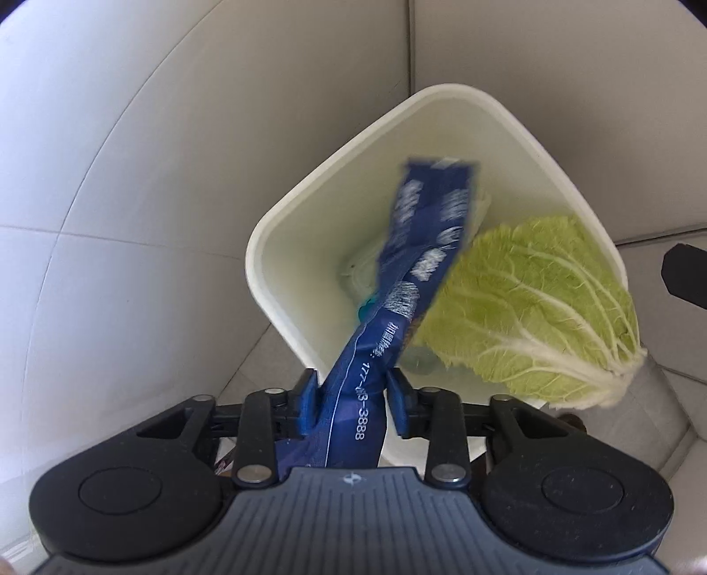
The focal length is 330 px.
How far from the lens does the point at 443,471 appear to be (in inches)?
2.37

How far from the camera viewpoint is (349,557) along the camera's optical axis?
4.1cm

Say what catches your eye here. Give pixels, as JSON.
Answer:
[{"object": "pale green cabbage leaf", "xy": [535, 310]}, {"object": "white bin", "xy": [522, 133]}, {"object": "wrapper", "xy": [411, 266]}]

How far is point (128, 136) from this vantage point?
0.149 m

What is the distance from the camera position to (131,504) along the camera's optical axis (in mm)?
44

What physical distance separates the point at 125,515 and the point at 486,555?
2.60 inches

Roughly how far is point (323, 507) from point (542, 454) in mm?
52

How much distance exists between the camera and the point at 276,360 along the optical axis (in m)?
0.580

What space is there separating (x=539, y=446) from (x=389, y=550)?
46 millimetres

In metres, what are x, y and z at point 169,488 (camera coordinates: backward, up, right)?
(-0.051, -0.039, -0.037)

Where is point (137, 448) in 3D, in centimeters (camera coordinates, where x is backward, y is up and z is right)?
(-6.0, -3.6, -5.1)

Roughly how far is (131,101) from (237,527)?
210 millimetres

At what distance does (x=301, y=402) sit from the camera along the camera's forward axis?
9.9 cm

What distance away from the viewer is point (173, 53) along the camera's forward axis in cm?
12.8

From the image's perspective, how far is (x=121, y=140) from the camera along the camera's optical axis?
0.146 m
